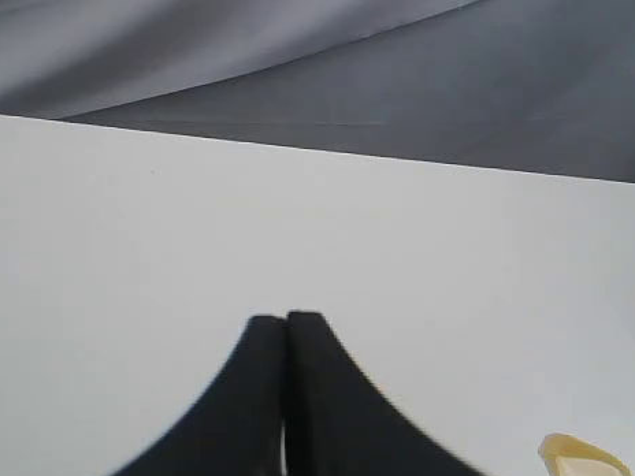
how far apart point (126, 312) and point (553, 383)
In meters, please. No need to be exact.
0.26
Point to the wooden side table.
No wooden side table in this image
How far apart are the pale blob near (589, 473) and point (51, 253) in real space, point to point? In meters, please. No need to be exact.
0.35
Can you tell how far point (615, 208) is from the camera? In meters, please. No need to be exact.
0.61
